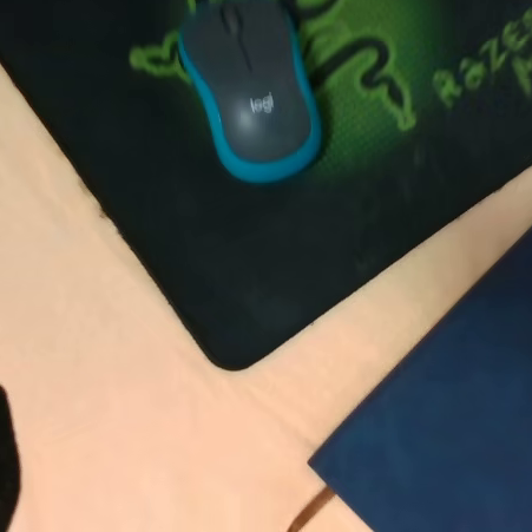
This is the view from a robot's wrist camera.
width of the teal-and-grey mouse in scene ... 5.2cm
the teal-and-grey mouse tip-to-tip length ... 9.1cm
3D distance between the teal-and-grey mouse at (251, 90) and the navy notebook at (514, 404) ... 20.8cm
